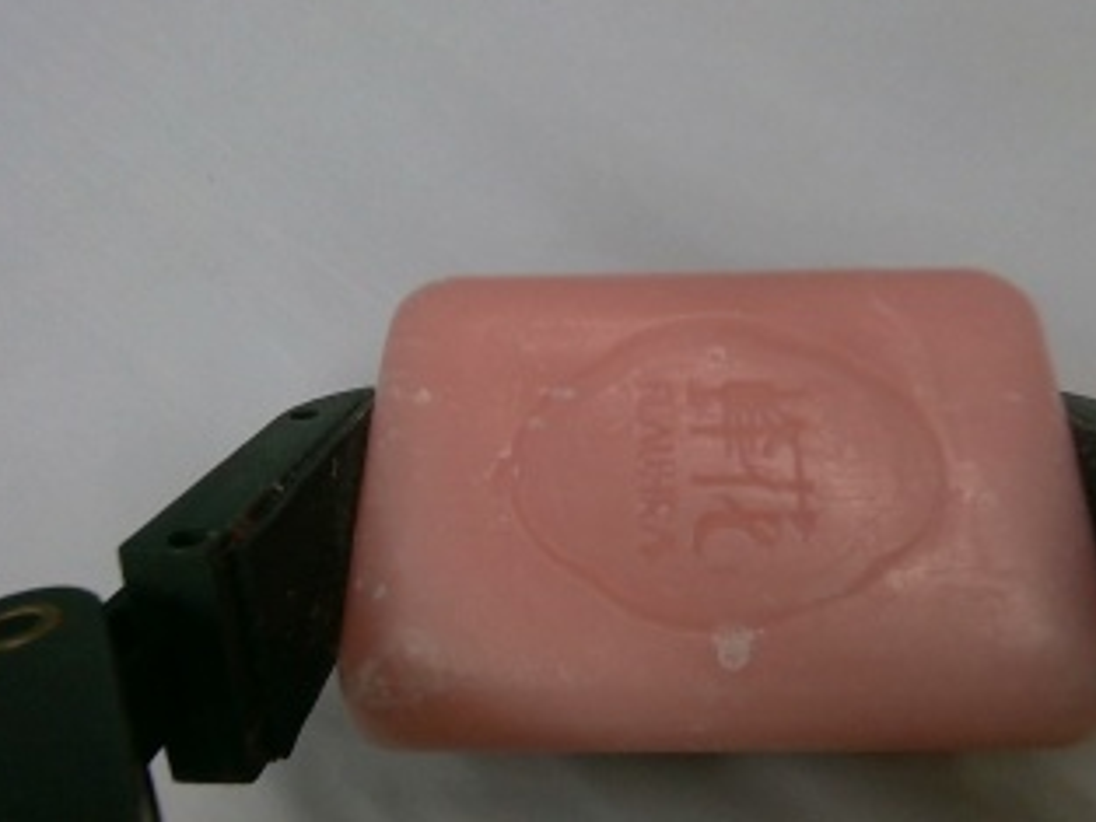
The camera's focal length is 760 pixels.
Judging by the image, how wide do you think the pink soap bar @ column 726, row 529 is? Answer in cm. Round it. Spell it out.
Five centimetres.

How long do you think the pink soap bar @ column 726, row 529 is? Answer in cm. Round it. Spell it out.
Seven centimetres.

What depth would a depth sensor at the camera report for the pink soap bar @ column 726, row 529? Answer in cm. Round it. Spell it out.
Seven centimetres.

